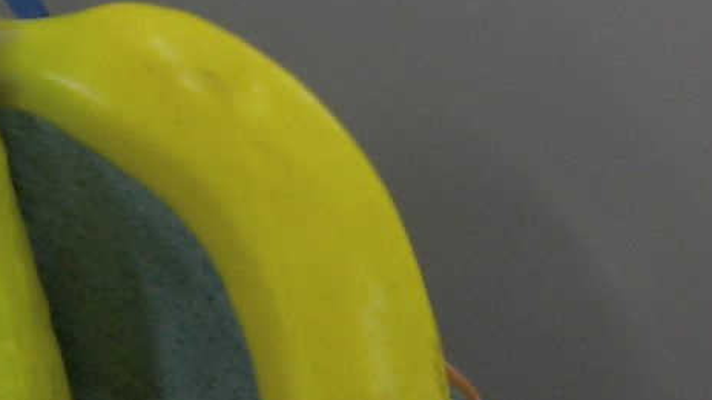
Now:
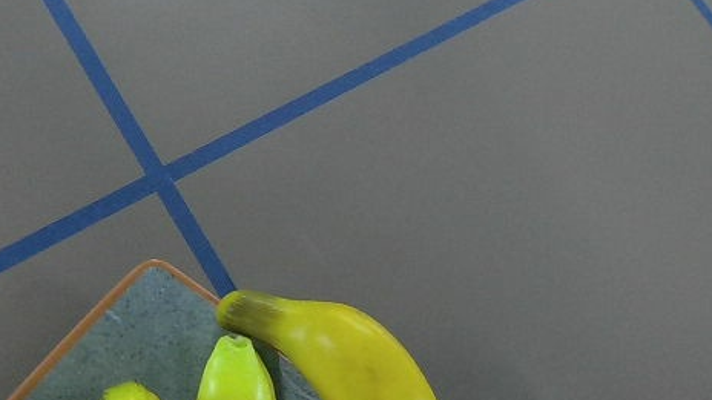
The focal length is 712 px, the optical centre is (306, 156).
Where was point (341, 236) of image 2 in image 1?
out of view
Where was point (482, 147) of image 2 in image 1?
out of view
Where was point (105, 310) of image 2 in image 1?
out of view
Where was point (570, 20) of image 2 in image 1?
out of view
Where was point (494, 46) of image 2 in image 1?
out of view
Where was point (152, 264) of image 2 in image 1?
out of view
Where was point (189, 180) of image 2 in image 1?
out of view
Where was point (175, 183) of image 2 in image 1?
out of view
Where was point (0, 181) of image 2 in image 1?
out of view
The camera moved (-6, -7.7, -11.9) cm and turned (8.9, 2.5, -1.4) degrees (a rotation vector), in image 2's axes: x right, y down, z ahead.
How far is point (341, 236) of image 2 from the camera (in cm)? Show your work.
In image 1: out of view, so can't triangulate
Depth: about 38.5 cm
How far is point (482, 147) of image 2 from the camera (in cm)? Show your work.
In image 1: out of view, so can't triangulate
Depth: about 42.6 cm
